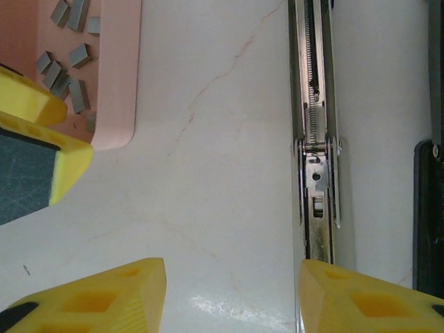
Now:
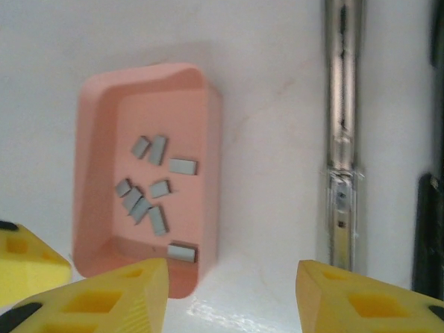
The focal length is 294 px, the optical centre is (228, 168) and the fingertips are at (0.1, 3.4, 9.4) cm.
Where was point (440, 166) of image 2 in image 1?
[443, 131]
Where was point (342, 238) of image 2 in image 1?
[320, 230]
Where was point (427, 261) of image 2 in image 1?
[431, 253]
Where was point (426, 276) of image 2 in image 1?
[430, 272]
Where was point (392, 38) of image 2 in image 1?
out of view
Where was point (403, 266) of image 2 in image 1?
[400, 259]
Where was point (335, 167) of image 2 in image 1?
[306, 141]
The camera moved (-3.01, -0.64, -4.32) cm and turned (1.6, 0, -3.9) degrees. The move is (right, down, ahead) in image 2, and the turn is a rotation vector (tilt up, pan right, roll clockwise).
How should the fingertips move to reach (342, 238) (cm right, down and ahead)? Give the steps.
In image 1: (320, 230)
Lens distortion: small
Corrected for the turn = (320, 230) rotated by (-1.6, 0, 3.9) degrees = (316, 245)
Parallax in x = 316 - 342 = -26 px
Pixels from centre = 316 - 228 = 88 px
Depth = (focal length × move right - pixels from centre × move ahead) / parallax = (294 × (-3.01) - 88 × (-4.32)) / (-26) = (-884.94 - (-380.16)) / (-26) = -504.78 / (-26) = 19.4 cm
Right of the camera = (x - centre x) × depth / focal length = (342 - 228) × 19.4 / 294 = 7.5 cm
Down from the camera = (y - centre y) × depth / focal length = (238 - 168) × 19.4 / 294 = 4.6 cm
Offset = (right, down, depth) - fingertips = (7.5, 4.6, 19.4) - (0.1, 3.4, 9.4) = (7.4, 1.2, 10.0) cm
Would closing now pinch that exact spot? no
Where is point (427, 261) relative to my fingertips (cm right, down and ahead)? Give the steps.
In image 1: (431, 253)
Lens distortion: small
Corrected for the turn = (431, 253) rotated by (-1.6, 0, 3.9) degrees = (426, 276)
Parallax in y = 276 - 261 = 15 px
Pixels from centre = 276 - 168 = 108 px
Depth = (focal length × move down - pixels from centre × move ahead) / parallax = (294 × (-0.64) - 108 × (-4.32)) / 15 = (-188.16 - (-466.56)) / 15 = 278.4 / 15 = 18.6 cm
Right of the camera ≈ 12.8 cm
Down from the camera ≈ 6.0 cm
Offset = (right, down, depth) - fingertips = (12.8, 6.0, 18.6) - (0.1, 3.4, 9.4) = (12.7, 2.6, 9.2) cm
Would closing now pinch that exact spot? no
